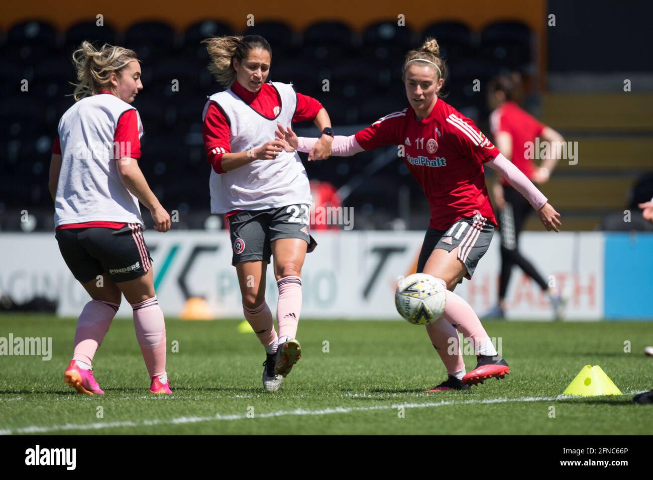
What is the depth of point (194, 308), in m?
11.86
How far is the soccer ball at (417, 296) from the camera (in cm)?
512.9
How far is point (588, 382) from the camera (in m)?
5.37
